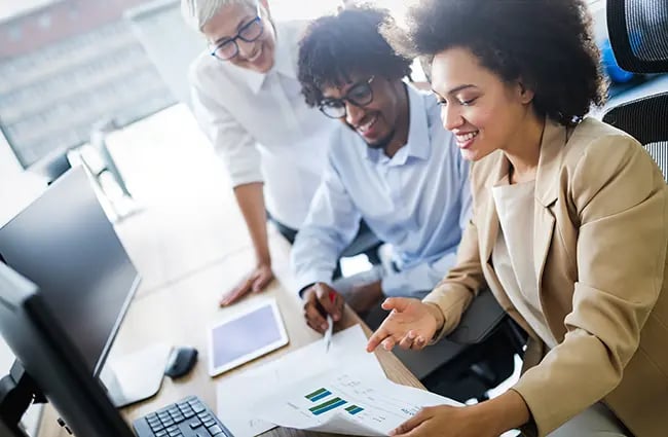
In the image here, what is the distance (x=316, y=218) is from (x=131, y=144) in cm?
170

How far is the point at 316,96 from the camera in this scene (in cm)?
133

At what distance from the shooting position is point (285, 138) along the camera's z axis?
1.70 metres

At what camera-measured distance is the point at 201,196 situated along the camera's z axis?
2.49 metres

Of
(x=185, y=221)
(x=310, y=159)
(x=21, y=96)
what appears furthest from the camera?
(x=21, y=96)

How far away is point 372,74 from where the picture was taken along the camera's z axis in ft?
4.14

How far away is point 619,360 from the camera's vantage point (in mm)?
770

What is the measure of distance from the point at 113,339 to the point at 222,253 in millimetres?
704

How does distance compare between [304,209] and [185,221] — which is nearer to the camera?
[304,209]

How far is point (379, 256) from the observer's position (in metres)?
1.89

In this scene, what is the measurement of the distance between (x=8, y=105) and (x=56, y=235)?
1966 mm

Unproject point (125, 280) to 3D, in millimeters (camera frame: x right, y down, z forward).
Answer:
(-489, 145, 1299)

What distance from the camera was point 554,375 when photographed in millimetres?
764

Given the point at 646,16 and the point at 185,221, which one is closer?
the point at 646,16

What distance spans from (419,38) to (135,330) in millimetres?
1110

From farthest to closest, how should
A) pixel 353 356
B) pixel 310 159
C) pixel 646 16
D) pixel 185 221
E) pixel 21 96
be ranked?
pixel 21 96
pixel 185 221
pixel 310 159
pixel 353 356
pixel 646 16

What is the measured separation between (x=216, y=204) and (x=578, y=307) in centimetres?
176

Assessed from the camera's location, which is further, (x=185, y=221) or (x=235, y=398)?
(x=185, y=221)

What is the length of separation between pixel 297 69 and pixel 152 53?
140 cm

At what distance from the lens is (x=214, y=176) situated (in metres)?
2.71

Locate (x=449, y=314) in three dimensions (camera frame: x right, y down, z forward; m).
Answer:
(0.23, 0.19, 1.08)

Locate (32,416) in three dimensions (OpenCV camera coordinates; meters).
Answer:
(-0.66, 0.44, 1.21)

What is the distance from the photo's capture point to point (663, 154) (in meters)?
1.00
